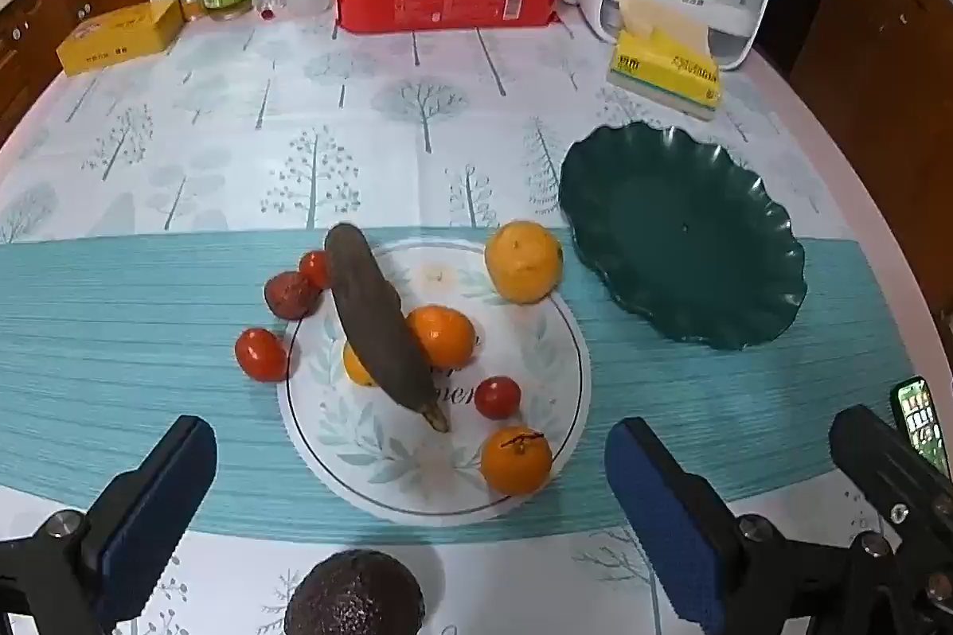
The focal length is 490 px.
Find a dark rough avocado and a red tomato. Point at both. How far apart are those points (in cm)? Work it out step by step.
Dark rough avocado: at (357, 607), depth ≈ 18.3 cm
Red tomato: at (259, 352), depth ≈ 28.2 cm
Offset in the image plane ≈ 12.3 cm
Depth offset = 28.2 − 18.3 = 9.9 cm
Distance = √(offset in the image plane² + depth offset²) = √(12.3² + 9.9²) = 15.8 cm
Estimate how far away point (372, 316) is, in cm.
26.2
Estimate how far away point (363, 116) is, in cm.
45.0
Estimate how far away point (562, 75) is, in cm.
50.2
